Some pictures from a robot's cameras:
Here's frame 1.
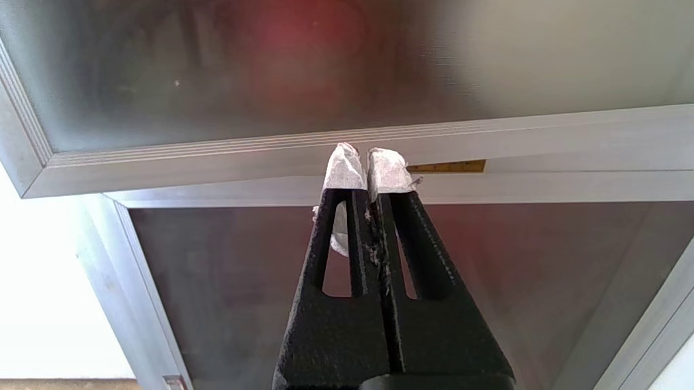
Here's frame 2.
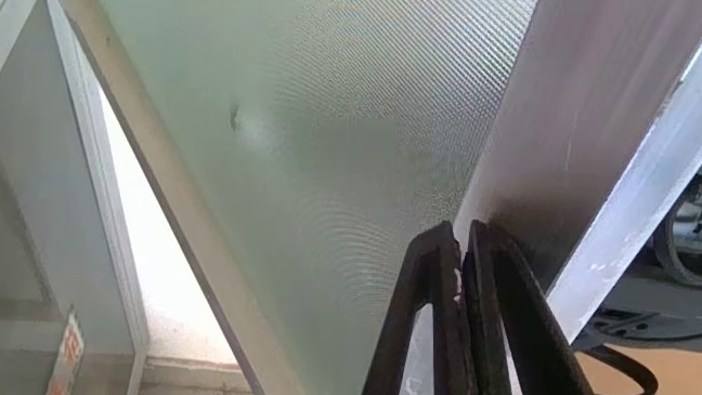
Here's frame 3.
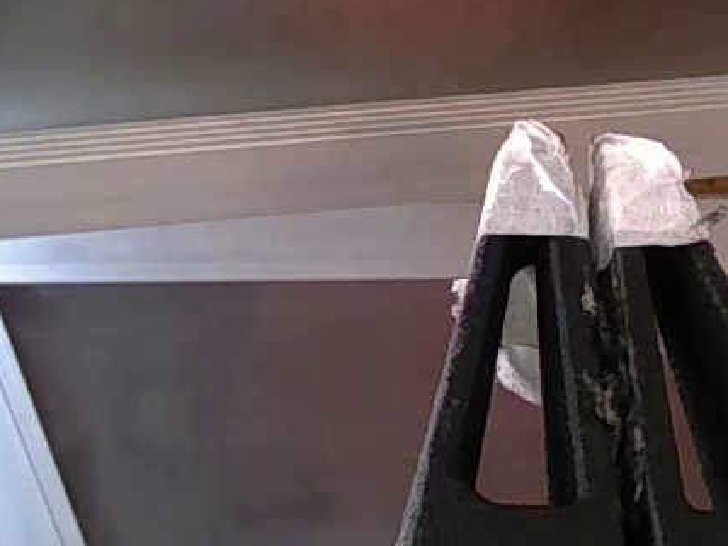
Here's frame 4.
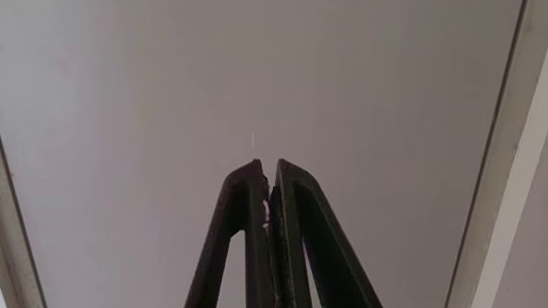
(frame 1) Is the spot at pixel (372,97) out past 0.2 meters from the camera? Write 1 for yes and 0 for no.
1

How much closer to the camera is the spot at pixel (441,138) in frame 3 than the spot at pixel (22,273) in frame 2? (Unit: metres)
0.368

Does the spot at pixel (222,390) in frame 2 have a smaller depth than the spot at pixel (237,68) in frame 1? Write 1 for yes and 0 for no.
0

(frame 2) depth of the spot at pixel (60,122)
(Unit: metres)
0.811

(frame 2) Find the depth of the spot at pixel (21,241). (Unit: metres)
0.720

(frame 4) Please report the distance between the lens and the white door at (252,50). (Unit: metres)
0.578

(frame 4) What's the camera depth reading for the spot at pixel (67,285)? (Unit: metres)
0.706

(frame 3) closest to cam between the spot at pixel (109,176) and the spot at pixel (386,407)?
spot at pixel (109,176)

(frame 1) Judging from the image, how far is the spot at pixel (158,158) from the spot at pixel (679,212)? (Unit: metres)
0.486

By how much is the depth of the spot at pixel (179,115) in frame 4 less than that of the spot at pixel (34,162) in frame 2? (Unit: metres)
0.135

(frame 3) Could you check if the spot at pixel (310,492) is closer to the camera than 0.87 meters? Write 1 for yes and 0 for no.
1

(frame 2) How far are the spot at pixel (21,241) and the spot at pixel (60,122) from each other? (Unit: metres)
0.155

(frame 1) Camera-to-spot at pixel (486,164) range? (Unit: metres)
0.372

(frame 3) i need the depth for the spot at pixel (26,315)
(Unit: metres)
0.428

